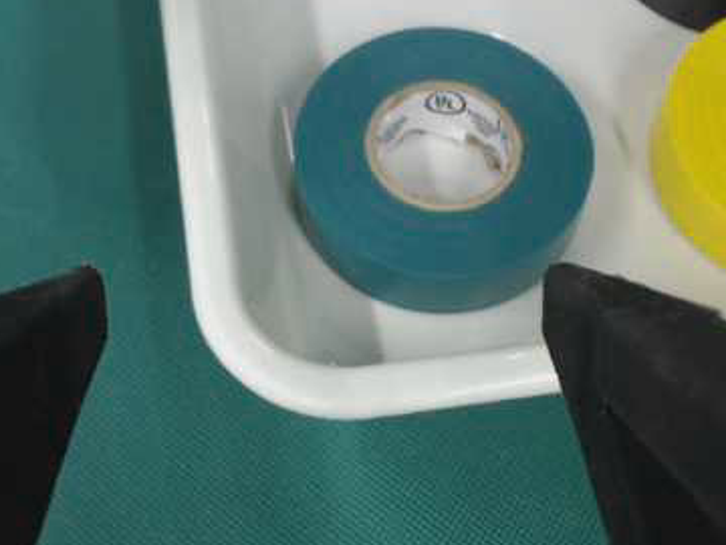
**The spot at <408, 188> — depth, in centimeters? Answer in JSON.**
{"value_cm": 32}

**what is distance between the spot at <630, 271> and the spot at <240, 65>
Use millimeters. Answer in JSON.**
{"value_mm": 108}

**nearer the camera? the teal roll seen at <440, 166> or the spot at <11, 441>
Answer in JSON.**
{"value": "spot at <11, 441>"}

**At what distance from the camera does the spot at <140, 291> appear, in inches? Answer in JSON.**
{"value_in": 12}

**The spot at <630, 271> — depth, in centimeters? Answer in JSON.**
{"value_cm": 32}

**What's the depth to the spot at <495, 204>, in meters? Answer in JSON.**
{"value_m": 0.30}

